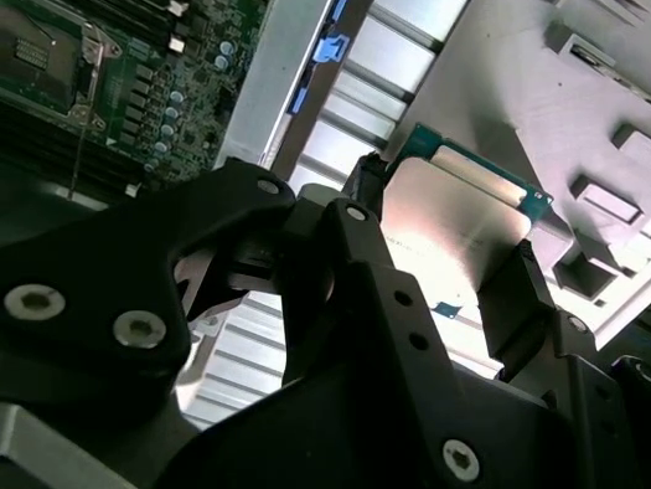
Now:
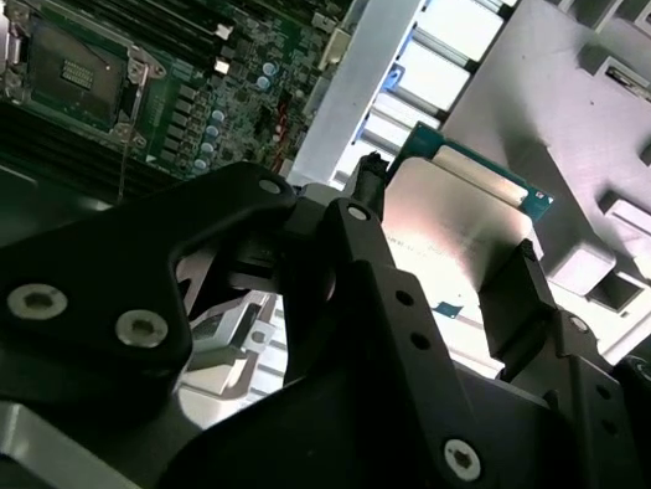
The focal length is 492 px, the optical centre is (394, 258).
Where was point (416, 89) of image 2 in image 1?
[378, 70]
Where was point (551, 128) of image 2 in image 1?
[519, 110]
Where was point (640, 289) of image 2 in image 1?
[613, 276]
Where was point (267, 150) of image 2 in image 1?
hidden
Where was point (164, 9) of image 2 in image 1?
out of view
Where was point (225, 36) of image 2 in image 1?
[178, 13]
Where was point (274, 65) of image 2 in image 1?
[232, 44]
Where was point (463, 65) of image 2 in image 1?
[427, 45]
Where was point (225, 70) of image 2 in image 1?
[180, 48]
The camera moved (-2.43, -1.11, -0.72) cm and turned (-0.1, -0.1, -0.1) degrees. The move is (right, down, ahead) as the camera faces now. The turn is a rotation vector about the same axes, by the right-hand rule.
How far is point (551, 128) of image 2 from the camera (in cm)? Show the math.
Same point in image 1: (519, 110)
Lens distortion: small
Without the rotation = (519, 110) rotated by (0.1, 0.1, 0.1) degrees = (520, 109)
Shift in x = 520 - 551 = -31 px
Pixels from centre = 520 - 394 = 126 px
Depth = (focal length * move right - pixels from centre * move ahead) / shift = (492 * (-2.43) - 126 * (-0.72)) / (-31) = (-1195.56 - (-90.72)) / (-31) = -1104.84 / (-31) = 35.6 cm
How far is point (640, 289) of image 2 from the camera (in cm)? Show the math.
Same point in image 1: (613, 276)
Lens distortion: small
Without the rotation = (613, 276) rotated by (0.1, 0.1, 0.1) degrees = (614, 276)
Shift in x = 614 - 640 = -26 px
Pixels from centre = 614 - 394 = 220 px
Depth = (focal length * move right - pixels from centre * move ahead) / shift = (492 * (-2.43) - 220 * (-0.72)) / (-26) = (-1195.56 - (-158.4)) / (-26) = -1037.16 / (-26) = 39.9 cm
